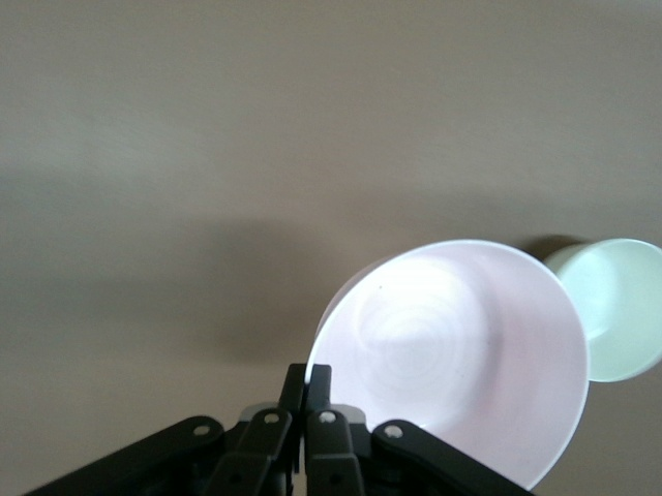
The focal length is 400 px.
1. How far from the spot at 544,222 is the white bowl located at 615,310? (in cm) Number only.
9.9
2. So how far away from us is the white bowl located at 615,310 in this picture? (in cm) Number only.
34.1
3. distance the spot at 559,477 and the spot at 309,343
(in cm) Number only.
27.0
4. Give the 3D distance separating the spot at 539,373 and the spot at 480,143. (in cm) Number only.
20.3
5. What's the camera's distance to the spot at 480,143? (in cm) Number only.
32.0
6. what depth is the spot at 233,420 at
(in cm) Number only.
33.8
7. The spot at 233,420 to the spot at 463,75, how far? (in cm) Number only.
33.8
